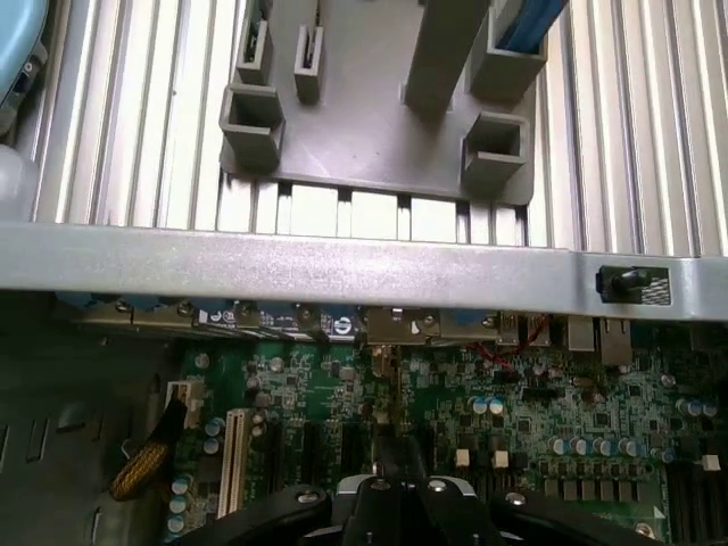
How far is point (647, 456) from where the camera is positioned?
25.2 cm

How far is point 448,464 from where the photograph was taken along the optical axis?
24.6 centimetres

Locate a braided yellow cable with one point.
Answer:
(143, 470)

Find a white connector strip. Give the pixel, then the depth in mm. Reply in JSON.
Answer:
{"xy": [238, 460], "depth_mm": 235}

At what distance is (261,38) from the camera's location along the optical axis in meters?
0.280

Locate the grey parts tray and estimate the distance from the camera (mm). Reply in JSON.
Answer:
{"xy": [364, 137], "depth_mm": 300}

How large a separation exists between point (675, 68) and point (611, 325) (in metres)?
0.229

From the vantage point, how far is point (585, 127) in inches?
12.45

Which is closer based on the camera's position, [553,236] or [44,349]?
[44,349]

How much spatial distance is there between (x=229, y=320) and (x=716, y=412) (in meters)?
0.279

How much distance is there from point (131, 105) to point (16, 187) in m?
0.187

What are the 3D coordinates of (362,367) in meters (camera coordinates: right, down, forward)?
(-0.001, 0.051, 0.255)

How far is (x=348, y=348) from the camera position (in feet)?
0.846

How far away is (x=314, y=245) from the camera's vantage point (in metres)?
0.110

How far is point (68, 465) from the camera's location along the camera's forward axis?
16.2cm

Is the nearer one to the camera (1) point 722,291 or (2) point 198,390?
(1) point 722,291

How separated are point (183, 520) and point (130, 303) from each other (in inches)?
6.02

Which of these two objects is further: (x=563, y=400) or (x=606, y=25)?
(x=606, y=25)

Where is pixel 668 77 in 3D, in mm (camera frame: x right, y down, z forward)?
(226, -148, 328)

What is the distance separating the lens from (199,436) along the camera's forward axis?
0.798ft
